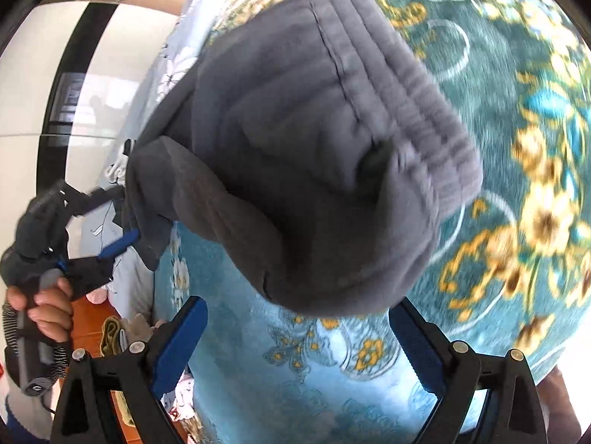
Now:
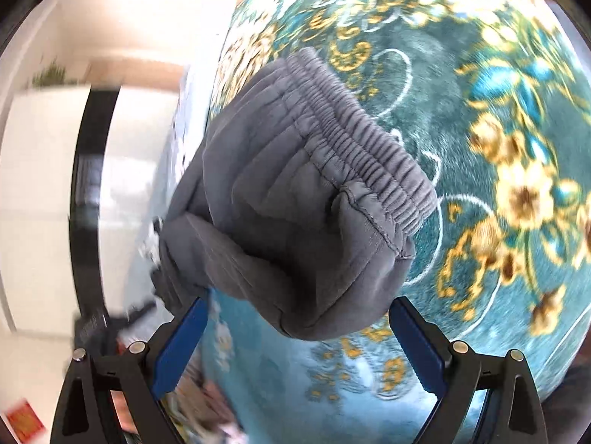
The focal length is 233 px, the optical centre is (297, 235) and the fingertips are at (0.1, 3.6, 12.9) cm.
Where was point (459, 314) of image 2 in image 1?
[455, 312]
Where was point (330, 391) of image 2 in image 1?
[294, 358]
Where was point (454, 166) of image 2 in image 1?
[490, 163]
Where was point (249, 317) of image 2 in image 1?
[213, 259]
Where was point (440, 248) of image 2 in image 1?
[454, 239]
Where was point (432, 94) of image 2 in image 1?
[486, 84]
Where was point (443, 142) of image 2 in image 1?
[486, 135]
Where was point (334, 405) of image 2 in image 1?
[297, 373]
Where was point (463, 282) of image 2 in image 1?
[467, 282]
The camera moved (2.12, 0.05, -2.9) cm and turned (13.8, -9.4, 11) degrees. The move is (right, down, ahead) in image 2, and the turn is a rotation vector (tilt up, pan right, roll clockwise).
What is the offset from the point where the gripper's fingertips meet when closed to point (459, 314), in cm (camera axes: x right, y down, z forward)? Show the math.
In image 1: (455, 312)
Lens distortion: too large to triangulate
Depth ≈ 11.0 cm
Right of the camera ≈ 9.9 cm
Down from the camera ≈ 4.8 cm
Offset = (right, down, depth) - fingertips = (9.9, 4.8, 11.0) - (0.1, 3.6, 12.9) = (9.8, 1.2, -1.9) cm
Is that point where the fingertips would close? no
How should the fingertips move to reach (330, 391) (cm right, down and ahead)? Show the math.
In image 1: (294, 358)
Lens distortion: too large to triangulate
Depth ≈ 19.2 cm
Right of the camera ≈ 3.3 cm
Down from the camera ≈ 15.4 cm
Offset = (right, down, depth) - fingertips = (3.3, 15.4, 19.2) - (0.1, 3.6, 12.9) = (3.2, 11.8, 6.3) cm
Is that point where the fingertips would close? no
